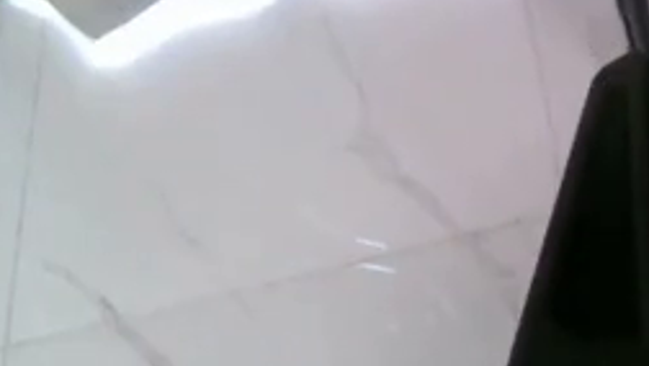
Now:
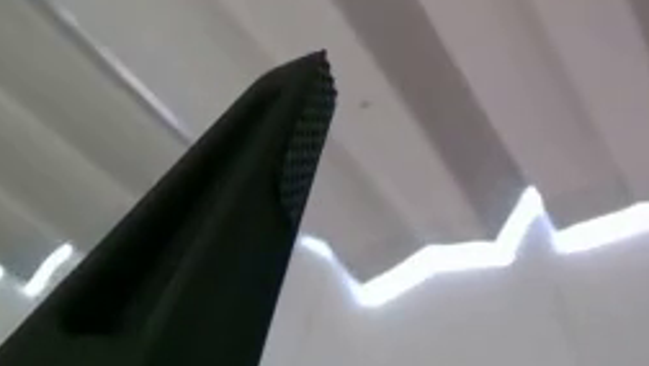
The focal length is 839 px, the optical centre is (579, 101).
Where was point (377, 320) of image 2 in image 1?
[122, 81]
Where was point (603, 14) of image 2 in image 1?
out of view
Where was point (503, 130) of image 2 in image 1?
out of view
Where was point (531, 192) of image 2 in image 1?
out of view
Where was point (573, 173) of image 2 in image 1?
out of view
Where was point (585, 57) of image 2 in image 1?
out of view
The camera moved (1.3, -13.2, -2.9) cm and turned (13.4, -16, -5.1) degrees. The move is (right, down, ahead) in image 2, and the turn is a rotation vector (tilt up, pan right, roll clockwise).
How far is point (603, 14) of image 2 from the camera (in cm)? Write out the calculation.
Match in image 1: out of view, so can't triangulate
Depth by eye ≈ 109.6 cm
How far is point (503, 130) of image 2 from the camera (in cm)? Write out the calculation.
Match in image 1: out of view, so can't triangulate
Depth by eye ≈ 128.9 cm
